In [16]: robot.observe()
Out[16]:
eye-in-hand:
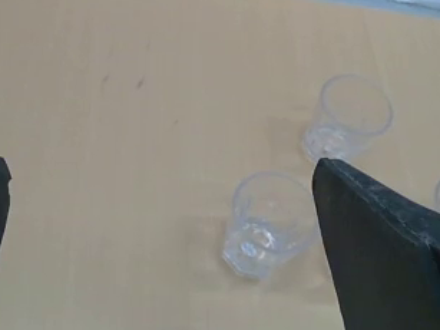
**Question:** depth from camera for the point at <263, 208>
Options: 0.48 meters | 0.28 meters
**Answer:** 0.48 meters

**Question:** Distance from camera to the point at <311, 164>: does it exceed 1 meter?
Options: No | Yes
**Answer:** No

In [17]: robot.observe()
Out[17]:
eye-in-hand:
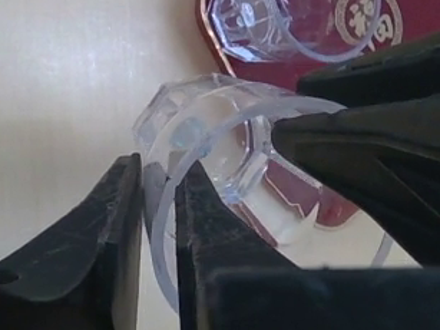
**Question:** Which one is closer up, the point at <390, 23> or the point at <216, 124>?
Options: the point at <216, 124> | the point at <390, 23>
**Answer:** the point at <216, 124>

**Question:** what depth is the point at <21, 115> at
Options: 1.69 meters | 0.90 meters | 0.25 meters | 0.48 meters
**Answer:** 0.25 meters

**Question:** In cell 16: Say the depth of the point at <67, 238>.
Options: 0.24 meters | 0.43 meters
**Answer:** 0.43 meters

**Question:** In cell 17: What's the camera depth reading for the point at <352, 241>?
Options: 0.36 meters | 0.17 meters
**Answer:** 0.36 meters

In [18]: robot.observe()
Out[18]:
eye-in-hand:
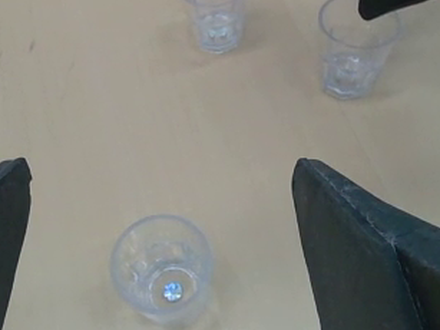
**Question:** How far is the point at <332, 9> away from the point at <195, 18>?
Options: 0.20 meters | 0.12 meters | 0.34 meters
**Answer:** 0.12 meters

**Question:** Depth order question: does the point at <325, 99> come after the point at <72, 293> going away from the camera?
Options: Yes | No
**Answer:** Yes

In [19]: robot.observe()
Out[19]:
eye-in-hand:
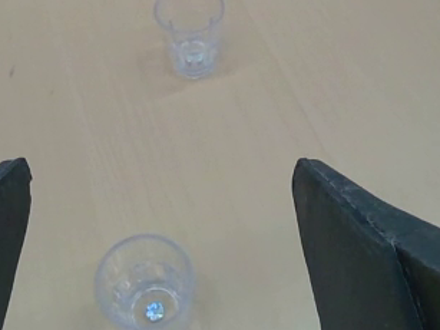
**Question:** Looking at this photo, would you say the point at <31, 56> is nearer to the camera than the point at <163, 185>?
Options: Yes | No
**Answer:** No

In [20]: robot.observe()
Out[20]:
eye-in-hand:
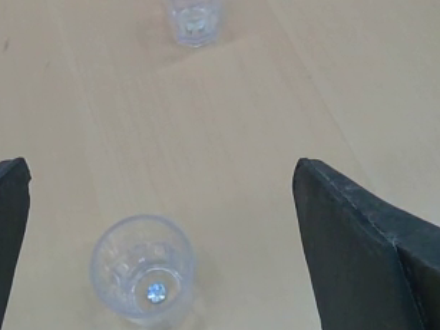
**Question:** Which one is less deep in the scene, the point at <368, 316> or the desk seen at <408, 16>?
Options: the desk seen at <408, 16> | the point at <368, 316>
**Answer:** the point at <368, 316>

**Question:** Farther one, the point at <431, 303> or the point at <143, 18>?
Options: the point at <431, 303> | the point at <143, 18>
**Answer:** the point at <143, 18>

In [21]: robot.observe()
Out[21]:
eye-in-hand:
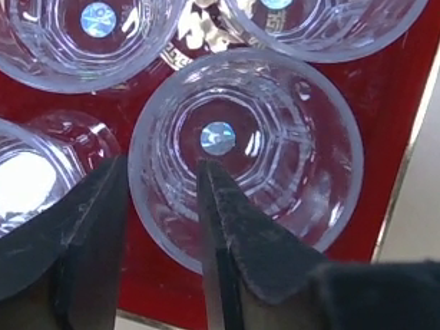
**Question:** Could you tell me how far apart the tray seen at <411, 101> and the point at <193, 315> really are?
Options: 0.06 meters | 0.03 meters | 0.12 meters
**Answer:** 0.12 meters

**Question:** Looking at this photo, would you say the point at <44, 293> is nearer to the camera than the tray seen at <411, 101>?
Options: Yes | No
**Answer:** Yes

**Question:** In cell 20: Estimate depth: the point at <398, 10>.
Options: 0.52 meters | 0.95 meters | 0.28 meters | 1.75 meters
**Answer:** 0.52 meters

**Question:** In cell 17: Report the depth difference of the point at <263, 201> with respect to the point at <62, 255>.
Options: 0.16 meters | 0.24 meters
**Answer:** 0.24 meters

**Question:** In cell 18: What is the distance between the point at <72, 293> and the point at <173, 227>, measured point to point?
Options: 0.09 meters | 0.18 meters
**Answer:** 0.09 meters

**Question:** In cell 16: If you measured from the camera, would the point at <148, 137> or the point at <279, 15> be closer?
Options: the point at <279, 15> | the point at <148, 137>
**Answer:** the point at <148, 137>

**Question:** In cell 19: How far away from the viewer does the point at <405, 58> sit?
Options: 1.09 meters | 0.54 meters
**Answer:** 0.54 meters

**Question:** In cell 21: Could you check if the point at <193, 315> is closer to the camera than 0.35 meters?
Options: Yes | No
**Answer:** Yes

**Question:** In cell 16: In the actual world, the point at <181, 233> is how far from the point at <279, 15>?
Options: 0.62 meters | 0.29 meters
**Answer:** 0.29 meters

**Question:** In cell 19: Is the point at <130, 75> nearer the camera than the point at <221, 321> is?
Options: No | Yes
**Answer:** No

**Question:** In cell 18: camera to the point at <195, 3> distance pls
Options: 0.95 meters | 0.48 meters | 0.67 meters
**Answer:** 0.48 meters

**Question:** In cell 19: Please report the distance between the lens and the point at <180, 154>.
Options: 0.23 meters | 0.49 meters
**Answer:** 0.49 meters

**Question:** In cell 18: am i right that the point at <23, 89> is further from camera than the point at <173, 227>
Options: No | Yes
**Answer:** Yes

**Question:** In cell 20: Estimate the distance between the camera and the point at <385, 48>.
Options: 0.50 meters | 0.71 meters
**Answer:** 0.50 meters

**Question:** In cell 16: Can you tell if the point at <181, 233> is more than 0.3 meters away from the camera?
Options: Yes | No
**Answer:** Yes

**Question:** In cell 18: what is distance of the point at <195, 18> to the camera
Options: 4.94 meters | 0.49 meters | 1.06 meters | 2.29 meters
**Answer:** 0.49 meters

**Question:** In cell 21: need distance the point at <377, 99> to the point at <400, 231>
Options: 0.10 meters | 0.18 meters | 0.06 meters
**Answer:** 0.06 meters

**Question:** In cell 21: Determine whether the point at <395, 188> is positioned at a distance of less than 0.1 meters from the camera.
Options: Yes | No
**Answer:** No

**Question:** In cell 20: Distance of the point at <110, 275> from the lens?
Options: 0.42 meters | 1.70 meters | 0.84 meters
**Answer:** 0.42 meters

